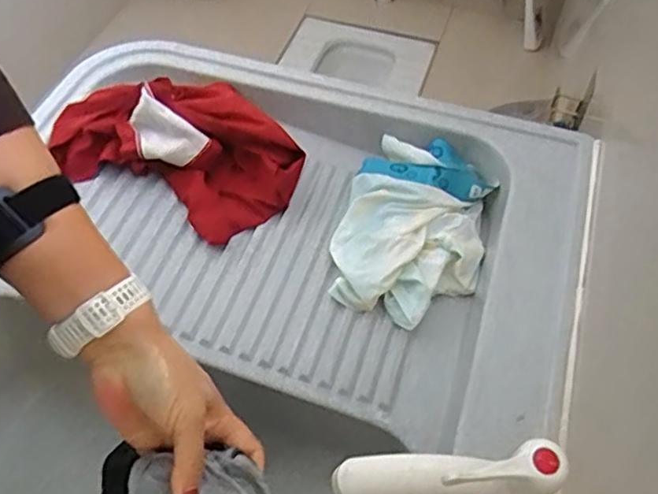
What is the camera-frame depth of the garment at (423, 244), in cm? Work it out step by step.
Edges: (436, 137), (372, 310)
Actual size across the line of sight ~ 18.7 cm
Size in pixels = sqrt((436 - 372)**2 + (310 - 137)**2) = 184 px
Focal length ~ 610 px
Distance from the camera = focal length * actual size / size in pixels = 610 * 18.7 / 184 = 62.0 cm
